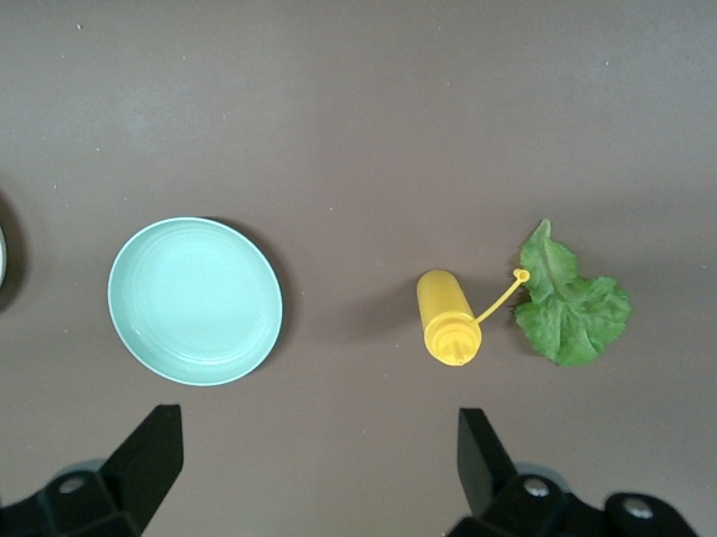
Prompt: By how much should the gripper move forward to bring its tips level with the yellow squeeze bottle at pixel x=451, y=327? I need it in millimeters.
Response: Around 218mm to go.

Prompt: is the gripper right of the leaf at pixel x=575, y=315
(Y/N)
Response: N.

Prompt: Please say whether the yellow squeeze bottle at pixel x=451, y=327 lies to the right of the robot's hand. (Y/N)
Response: Y.

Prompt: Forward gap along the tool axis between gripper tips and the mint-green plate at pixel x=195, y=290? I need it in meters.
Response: 0.375m from the fingertips.

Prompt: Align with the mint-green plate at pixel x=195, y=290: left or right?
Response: left

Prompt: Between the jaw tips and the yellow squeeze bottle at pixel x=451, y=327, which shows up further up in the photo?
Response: The yellow squeeze bottle at pixel x=451, y=327 is further up in the photo.

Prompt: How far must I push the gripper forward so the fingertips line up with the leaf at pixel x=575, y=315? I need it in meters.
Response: Still 0.346m.

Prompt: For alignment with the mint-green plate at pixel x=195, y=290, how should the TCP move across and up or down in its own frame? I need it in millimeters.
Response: It's 169mm left and 34mm down.

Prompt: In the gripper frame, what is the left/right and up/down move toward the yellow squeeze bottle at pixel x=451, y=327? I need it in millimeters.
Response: Shift 92mm right and 31mm down.

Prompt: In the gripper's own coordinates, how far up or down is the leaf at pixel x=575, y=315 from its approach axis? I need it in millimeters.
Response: Move 56mm down.

